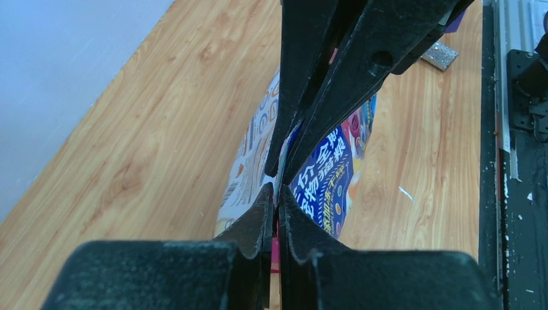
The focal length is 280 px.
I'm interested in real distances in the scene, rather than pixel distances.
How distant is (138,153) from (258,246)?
477 mm

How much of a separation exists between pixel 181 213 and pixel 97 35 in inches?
14.40

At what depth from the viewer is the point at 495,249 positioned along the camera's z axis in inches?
16.22

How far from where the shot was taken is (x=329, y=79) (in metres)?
0.10

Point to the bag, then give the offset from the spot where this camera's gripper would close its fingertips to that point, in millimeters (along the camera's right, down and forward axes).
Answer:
(329, 174), offset (45, -3, 89)

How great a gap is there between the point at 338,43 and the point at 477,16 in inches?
29.00

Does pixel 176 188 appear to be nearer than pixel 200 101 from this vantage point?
Yes

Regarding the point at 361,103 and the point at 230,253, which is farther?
the point at 361,103

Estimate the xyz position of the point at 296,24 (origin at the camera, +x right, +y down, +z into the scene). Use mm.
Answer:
(6, -46, 95)

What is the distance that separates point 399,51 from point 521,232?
48.5 centimetres

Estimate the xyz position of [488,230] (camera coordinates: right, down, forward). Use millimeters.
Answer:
(321, 113, 424)

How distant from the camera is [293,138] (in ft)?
0.42

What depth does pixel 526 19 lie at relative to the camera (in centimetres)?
62.6

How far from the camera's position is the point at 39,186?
0.46m

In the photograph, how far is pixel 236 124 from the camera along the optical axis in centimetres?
51.0

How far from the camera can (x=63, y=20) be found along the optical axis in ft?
1.45

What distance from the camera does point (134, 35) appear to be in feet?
1.92

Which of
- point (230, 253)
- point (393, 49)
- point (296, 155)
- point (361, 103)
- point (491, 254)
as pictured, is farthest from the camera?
point (491, 254)
